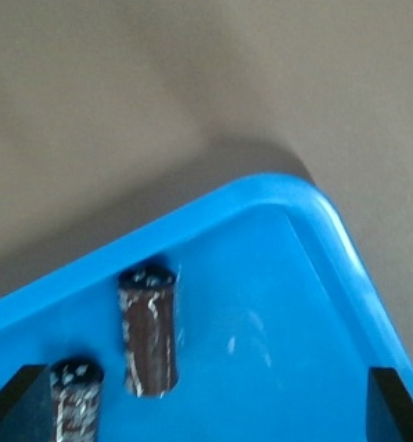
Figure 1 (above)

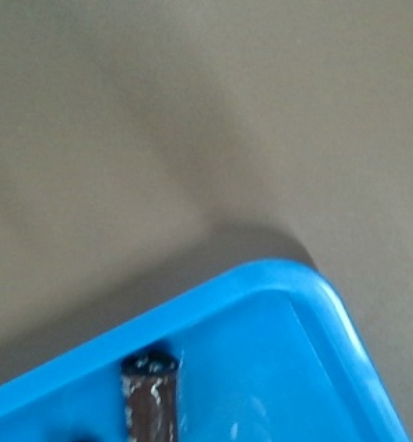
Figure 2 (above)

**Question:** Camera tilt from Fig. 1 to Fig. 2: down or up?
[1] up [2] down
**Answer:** 1

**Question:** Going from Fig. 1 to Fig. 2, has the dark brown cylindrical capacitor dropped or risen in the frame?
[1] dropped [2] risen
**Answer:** 1

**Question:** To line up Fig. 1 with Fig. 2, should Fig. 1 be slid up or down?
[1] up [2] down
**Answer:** 2

